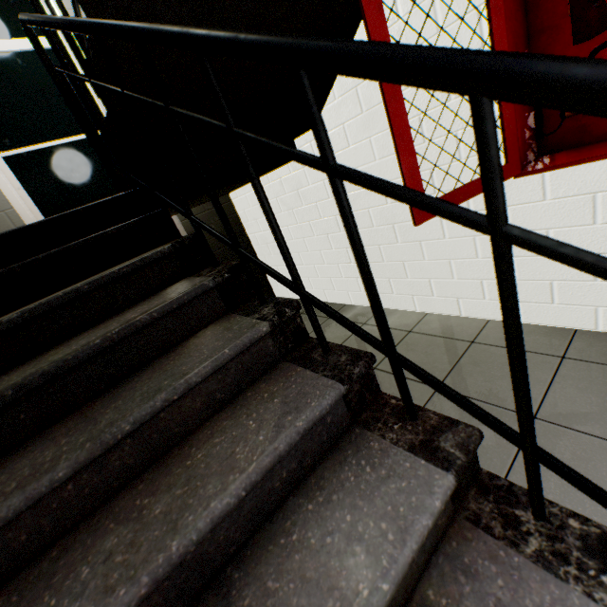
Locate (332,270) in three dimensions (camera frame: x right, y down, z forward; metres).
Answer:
(0.32, -0.36, 3.35)

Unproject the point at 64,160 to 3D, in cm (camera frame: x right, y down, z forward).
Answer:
(-250, -149, 317)

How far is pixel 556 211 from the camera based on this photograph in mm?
1673

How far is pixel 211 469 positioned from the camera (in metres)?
0.80

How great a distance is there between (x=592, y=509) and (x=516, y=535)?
28.2 inches

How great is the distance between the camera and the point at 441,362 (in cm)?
209

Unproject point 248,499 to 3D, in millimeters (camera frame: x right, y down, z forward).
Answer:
(-140, 495, 768)

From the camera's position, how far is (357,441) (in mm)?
919

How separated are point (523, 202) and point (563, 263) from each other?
1695mm

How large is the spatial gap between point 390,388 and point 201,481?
5.05 ft

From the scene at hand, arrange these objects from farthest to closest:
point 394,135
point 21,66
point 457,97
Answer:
point 21,66, point 457,97, point 394,135

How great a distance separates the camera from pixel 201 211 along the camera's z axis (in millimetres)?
3885

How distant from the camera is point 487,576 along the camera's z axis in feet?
2.24

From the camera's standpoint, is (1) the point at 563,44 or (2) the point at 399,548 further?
(1) the point at 563,44

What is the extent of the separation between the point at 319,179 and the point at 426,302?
1468mm

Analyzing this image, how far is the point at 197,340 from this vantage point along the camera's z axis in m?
1.18

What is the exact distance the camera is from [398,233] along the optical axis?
248 cm

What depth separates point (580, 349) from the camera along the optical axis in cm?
176

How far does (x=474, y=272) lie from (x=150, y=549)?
2318 millimetres

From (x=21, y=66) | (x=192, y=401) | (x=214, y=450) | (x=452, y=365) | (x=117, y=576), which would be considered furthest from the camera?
(x=21, y=66)

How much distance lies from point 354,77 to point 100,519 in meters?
1.16

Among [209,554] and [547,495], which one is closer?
[209,554]

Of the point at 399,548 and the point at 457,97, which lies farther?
the point at 457,97
